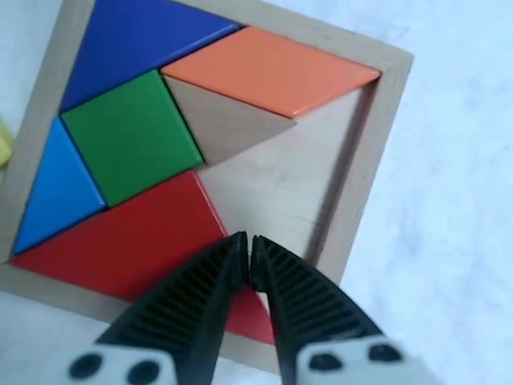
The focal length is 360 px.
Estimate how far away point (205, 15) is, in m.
0.14
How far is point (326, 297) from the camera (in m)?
0.10
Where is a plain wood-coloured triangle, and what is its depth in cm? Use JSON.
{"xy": [225, 123], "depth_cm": 14.0}
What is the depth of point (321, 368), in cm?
7.3
